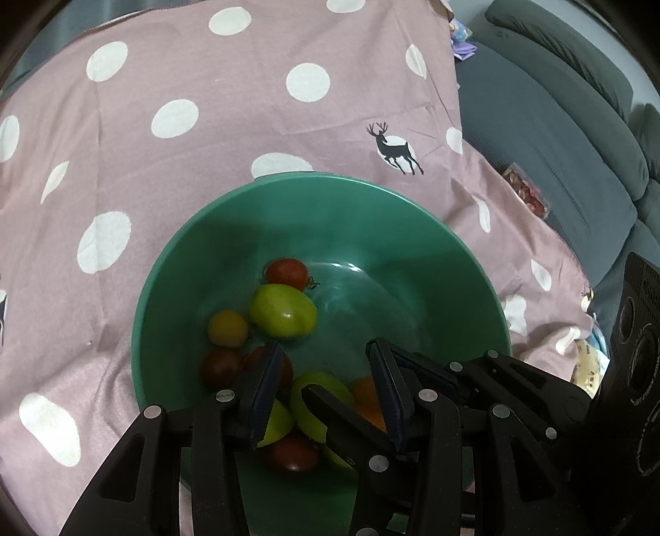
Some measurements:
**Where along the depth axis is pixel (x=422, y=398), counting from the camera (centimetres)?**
7.1

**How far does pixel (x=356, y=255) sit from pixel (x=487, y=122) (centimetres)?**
60.9

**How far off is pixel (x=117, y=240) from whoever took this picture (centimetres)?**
15.4

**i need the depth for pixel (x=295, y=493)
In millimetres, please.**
96

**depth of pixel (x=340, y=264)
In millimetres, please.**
203

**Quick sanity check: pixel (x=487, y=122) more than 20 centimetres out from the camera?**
Yes

